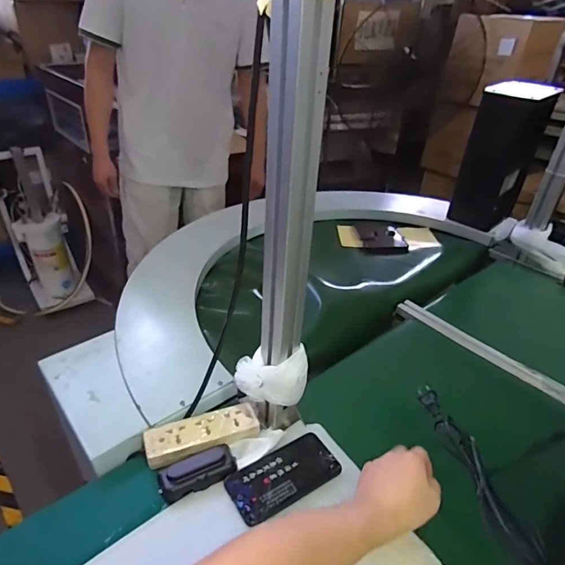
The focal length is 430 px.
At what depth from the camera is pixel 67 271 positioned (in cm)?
203.9

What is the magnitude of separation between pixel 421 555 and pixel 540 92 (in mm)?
1152

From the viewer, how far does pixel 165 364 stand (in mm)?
737

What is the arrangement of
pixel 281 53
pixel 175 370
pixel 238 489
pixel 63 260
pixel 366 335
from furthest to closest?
pixel 63 260
pixel 366 335
pixel 175 370
pixel 238 489
pixel 281 53

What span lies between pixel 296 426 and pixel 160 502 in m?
0.22

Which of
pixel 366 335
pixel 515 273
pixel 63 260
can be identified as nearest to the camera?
pixel 366 335

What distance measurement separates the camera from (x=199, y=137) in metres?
1.47

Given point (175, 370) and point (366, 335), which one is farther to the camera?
point (366, 335)

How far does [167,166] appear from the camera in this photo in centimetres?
148.6

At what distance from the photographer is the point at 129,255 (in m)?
1.58

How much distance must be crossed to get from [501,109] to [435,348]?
0.75m

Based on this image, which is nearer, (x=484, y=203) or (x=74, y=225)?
(x=484, y=203)

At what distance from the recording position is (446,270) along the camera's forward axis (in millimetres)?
1230

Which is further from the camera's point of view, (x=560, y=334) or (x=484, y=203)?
(x=484, y=203)

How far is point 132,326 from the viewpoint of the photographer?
2.690ft

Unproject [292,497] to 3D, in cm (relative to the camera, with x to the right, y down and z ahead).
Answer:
(1.3, 28.9, 56.4)

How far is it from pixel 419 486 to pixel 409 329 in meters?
0.40

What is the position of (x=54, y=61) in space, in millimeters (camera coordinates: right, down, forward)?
(-1049, -1014, 1969)

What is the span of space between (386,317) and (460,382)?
28.9 cm

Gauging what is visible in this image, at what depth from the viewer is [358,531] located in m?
0.37

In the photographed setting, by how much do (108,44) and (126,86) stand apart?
0.12 meters

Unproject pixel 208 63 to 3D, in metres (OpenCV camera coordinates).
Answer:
(-0.231, -0.672, 1.348)

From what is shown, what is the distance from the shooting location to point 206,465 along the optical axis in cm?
58.2
